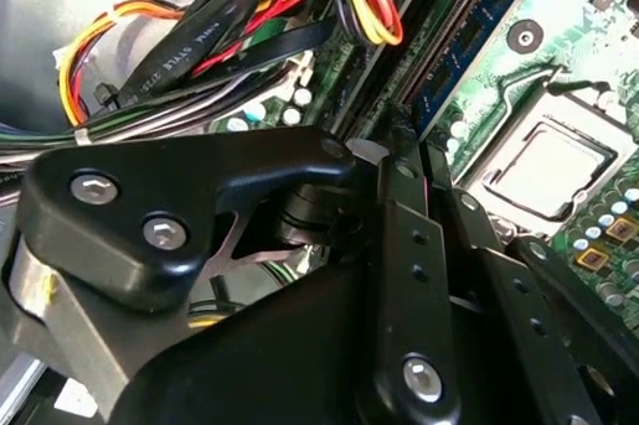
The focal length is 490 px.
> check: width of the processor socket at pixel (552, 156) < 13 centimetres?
Yep.
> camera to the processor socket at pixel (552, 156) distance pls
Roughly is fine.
I'd say 7 inches.
